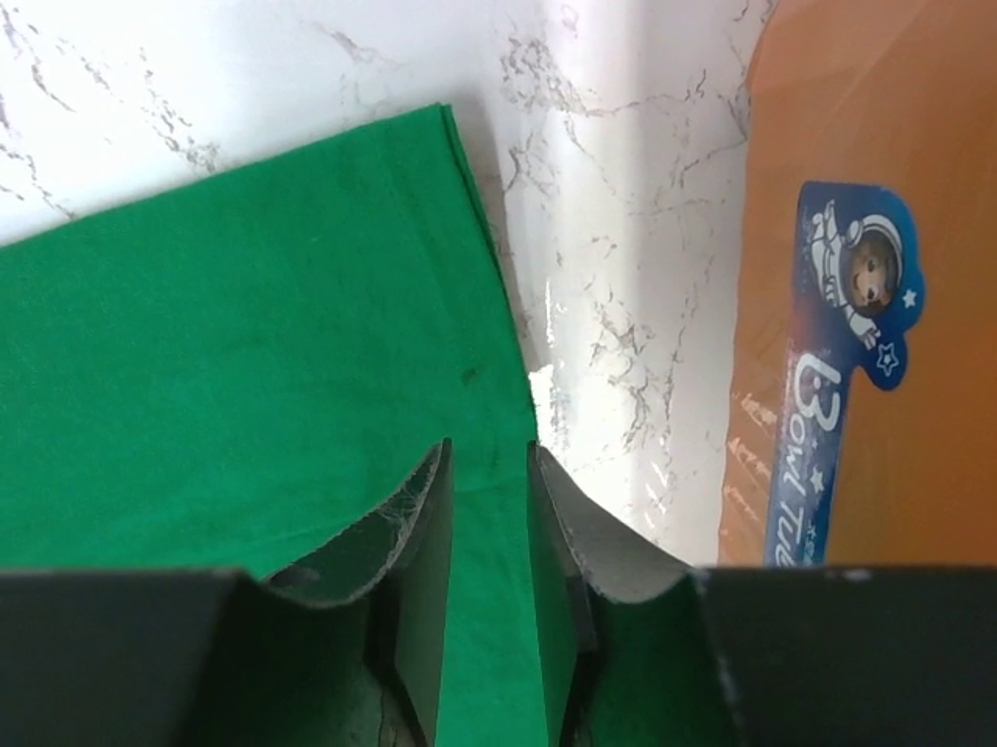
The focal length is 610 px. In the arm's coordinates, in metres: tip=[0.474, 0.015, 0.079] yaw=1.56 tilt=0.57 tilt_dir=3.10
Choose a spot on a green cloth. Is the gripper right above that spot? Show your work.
Green cloth: pixel (240, 349)
Where the gripper would land: (484, 385)
Gap right in the image ≈ -0.082 m
Gap up in the image ≈ 0.013 m
Image right, in the arm's axes = (cos(yaw), sin(yaw)) = (cos(1.56), sin(1.56)) = (0.011, 1.000)
Image up, in the arm's axes = (-sin(yaw), cos(yaw)) = (-1.000, 0.011)
Move = gap right × image right + gap up × image up = -0.082 × (0.011, 1.000) + 0.013 × (-1.000, 0.011) = (-0.014, -0.082) m
Goal = tip + move = (0.474, 0.015) + (-0.014, -0.082) = (0.460, -0.067) m
Length of the move = √((-0.014)² + (-0.082)²) = 0.083 m
Lined up (within 0.02 m)? 0.083 ≥ 0.02, so no
